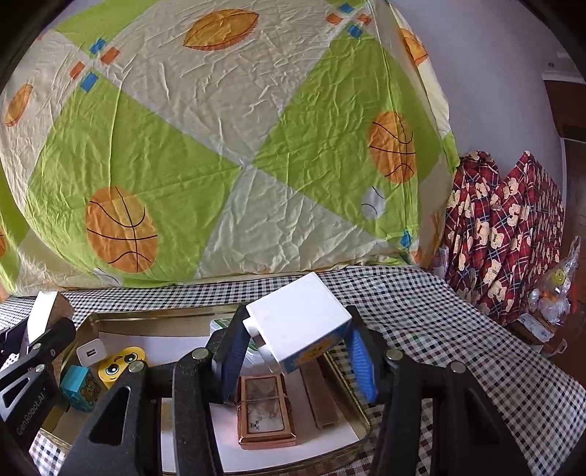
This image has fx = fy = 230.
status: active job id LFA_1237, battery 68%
Prompt: how far away is the copper-framed case at pixel 265,417 from the camera in this shot
Reply in plain English.
Response: That's 137 millimetres.

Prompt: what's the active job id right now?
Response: LFA_1237

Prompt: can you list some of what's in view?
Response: tray, white box, yellow round item, teal box, copper-framed case, brown bar, black gripper arms, checked cloth

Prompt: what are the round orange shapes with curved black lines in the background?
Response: they're basketballs printed on the fabric.

Prompt: How far away from the viewer does the spot at pixel 271,260 sit? Reply in plain English.
Response: Somewhere near 409 millimetres.

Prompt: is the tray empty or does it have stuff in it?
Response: has stuff in it

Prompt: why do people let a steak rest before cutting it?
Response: resting helps the meat hold on to its juices instead of spilling them when it's cut.

Prompt: What's the depth to the brown bar at pixel 318,395? Reply in plain English.
Response: 153 millimetres from the camera.

Prompt: Give me the range from the camera to the spot at pixel 398,343. Reply in plain English.
Response: Close to 245 millimetres.

